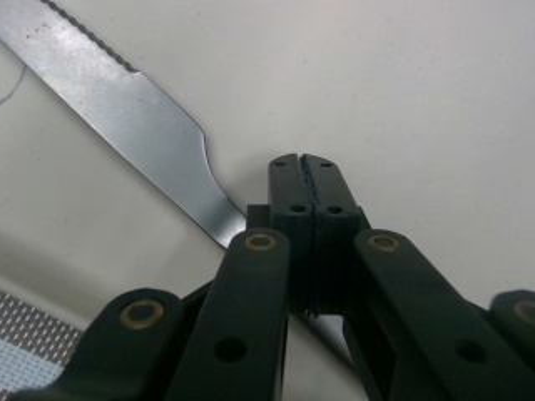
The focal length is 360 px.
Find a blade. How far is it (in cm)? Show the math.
Location: (149, 129)
Edge pixels: (92, 126), (140, 74)
Size in the image = sqrt((140 - 92)^2 + (126 - 74)^2) = 71 px
Physical size ≈ 2.0 cm
Depth = focal length * physical size / size in the image = 360 * 2.0 / 71 = 10.1 cm
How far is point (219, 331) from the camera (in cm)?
5.2
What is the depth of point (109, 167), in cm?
10.3
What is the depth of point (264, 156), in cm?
11.1
